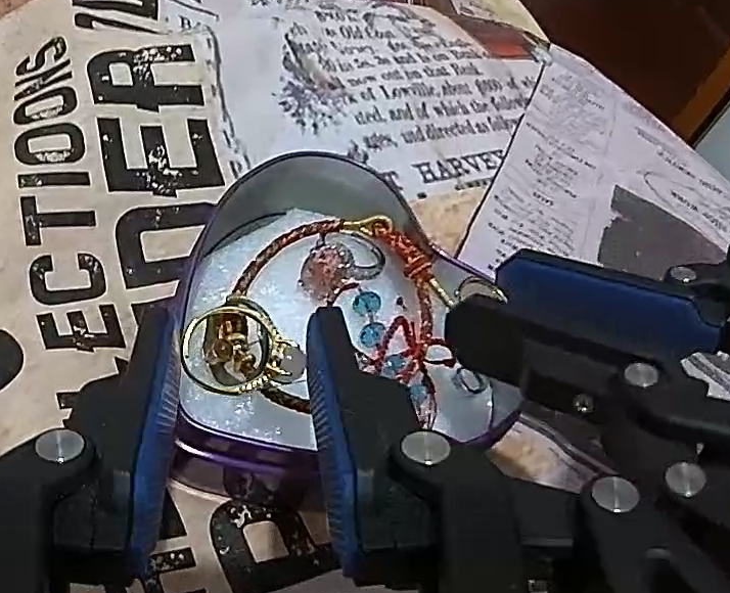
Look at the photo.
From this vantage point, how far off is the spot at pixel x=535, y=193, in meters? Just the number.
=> 0.25
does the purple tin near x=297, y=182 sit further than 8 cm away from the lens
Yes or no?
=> yes
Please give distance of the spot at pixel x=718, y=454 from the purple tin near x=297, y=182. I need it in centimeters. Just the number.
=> 13
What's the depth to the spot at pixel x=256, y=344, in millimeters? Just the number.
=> 153
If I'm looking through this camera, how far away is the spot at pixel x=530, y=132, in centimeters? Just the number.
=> 27
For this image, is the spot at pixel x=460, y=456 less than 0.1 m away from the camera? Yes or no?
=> yes
